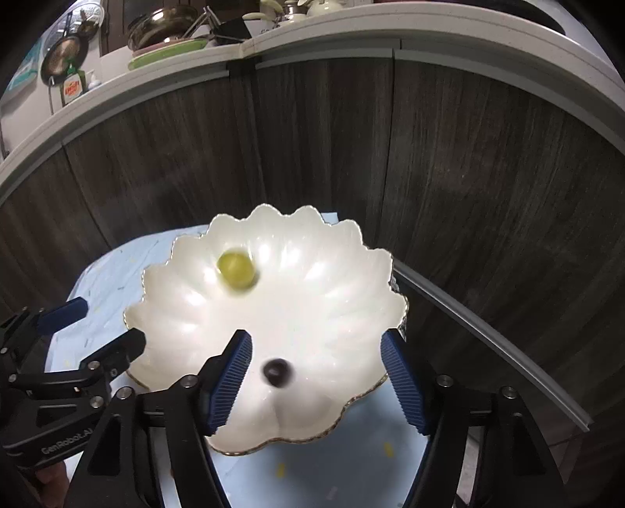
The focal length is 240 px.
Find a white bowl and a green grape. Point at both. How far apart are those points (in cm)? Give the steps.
White bowl: pixel (320, 307), depth ≈ 27.0 cm
Green grape: pixel (235, 265), depth ≈ 27.3 cm
Gap across the image ≈ 11.1 cm
Depth gap = 27.3 − 27.0 = 0.3 cm
Distance = √(gap across the image² + depth gap²) = √(11.1² + 0.3²) = 11.1 cm
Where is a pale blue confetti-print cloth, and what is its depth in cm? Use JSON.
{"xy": [365, 464], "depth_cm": 15.3}
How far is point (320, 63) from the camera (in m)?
0.272
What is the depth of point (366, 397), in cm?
19.8
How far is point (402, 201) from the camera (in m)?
0.318
